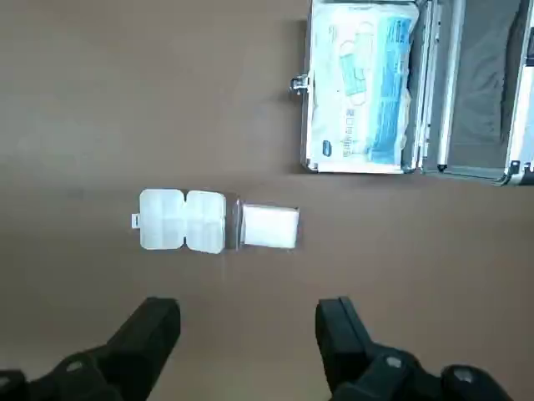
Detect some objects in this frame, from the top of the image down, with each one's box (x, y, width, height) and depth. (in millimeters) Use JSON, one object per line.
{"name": "open silver aluminum case", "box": [290, 0, 244, 185], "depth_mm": 430}
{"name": "face mask package", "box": [290, 0, 244, 185], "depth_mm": 470}
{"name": "face mask package", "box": [132, 189, 168, 65], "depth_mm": 581}

